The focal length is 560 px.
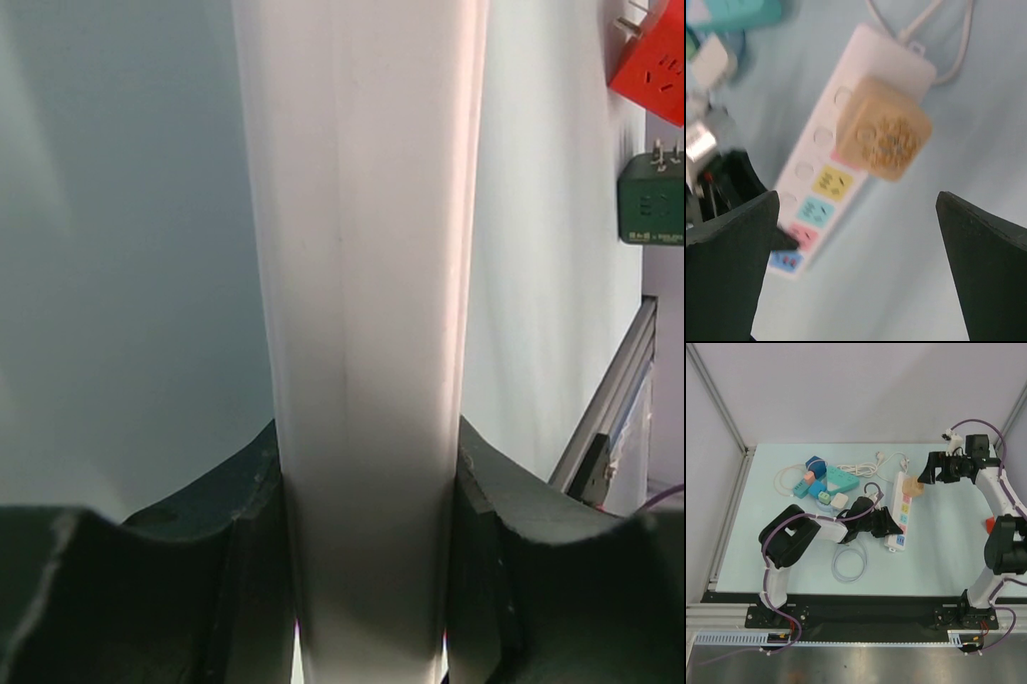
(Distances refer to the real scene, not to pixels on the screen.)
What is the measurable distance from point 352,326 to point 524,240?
23.6cm

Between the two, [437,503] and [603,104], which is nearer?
[437,503]

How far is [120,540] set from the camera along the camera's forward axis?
0.137 ft

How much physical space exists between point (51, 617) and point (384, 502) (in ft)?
0.215

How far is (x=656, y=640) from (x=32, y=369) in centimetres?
11.4

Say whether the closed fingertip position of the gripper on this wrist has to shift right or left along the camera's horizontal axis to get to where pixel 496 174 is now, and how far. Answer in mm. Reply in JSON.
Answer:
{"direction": "right", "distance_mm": 65}

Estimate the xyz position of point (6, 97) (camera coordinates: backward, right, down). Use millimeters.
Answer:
(-103, -60, -44)

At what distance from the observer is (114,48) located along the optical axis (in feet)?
0.382

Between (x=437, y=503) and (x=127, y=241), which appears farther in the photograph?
(x=127, y=241)

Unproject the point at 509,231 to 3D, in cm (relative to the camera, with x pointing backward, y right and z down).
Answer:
(-27.5, 8.4, -5.6)

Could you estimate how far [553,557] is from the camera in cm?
4.4

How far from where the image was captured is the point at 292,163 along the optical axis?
0.075 m

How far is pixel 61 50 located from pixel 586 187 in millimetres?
336

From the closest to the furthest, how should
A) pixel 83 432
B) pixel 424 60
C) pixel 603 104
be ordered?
pixel 424 60 → pixel 83 432 → pixel 603 104

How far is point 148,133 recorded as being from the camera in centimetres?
12.4

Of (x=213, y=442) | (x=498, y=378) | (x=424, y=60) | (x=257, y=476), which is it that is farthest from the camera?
(x=498, y=378)

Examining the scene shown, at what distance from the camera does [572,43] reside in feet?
1.011

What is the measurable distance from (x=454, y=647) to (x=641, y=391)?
1.898 feet

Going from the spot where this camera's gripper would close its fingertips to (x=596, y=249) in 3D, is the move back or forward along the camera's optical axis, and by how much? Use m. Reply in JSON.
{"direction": "forward", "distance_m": 0.250}

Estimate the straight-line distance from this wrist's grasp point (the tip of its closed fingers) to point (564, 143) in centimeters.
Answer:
25.0

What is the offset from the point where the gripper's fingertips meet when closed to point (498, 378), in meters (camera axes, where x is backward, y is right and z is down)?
(-0.142, 0.076, 0.000)

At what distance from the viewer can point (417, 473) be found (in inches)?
3.69

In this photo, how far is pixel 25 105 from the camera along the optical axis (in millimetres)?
106

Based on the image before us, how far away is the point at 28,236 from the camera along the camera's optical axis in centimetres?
10.9

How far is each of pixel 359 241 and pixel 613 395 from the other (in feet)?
1.607

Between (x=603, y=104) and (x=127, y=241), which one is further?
(x=603, y=104)

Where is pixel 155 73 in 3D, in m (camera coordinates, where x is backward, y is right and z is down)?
(-0.124, -0.040, -0.059)
